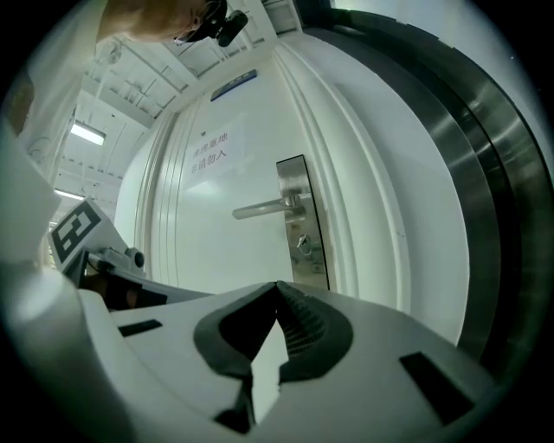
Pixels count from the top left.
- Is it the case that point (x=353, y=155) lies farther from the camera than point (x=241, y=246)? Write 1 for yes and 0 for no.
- 0
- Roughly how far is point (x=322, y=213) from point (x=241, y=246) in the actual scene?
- ~20.0 cm
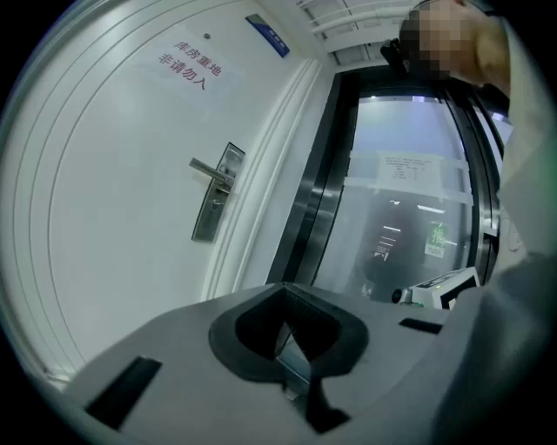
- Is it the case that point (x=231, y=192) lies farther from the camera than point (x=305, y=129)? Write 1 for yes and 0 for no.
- 0
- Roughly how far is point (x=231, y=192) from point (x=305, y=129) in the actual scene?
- ~52.0 cm
